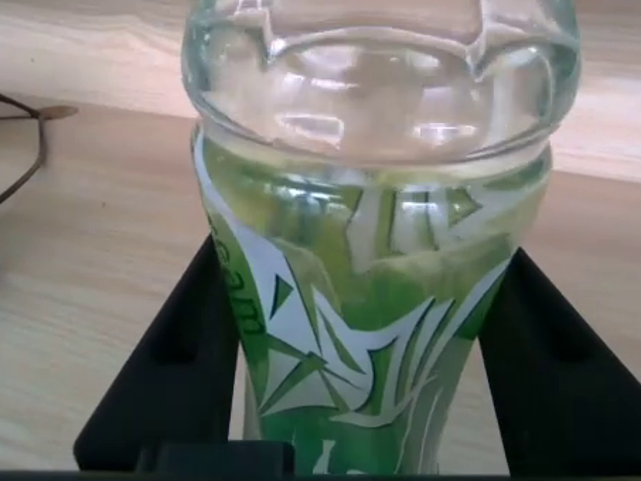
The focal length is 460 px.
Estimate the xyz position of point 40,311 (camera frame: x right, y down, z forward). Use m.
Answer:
(-0.164, 0.042, 0.271)

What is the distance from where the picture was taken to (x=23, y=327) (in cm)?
26.1

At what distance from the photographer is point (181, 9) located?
18.31 inches

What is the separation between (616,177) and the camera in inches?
16.54

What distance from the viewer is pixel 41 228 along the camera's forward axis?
13.42 inches

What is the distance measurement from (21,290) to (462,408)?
0.870 ft

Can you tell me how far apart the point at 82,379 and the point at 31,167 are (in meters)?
0.26

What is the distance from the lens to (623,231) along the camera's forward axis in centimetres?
35.7

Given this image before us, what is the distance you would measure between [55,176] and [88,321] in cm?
20.3

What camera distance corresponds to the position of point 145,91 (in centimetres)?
53.1

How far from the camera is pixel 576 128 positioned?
408 mm

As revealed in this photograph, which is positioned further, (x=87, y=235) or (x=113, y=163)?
(x=113, y=163)

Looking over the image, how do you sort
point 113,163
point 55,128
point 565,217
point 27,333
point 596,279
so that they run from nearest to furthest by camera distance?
point 27,333 → point 596,279 → point 565,217 → point 113,163 → point 55,128

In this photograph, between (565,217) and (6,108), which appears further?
(6,108)

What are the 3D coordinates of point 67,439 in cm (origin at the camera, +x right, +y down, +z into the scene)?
(-11.4, 8.9, 20.8)

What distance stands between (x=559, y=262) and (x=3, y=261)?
379mm

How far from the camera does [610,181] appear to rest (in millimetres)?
419
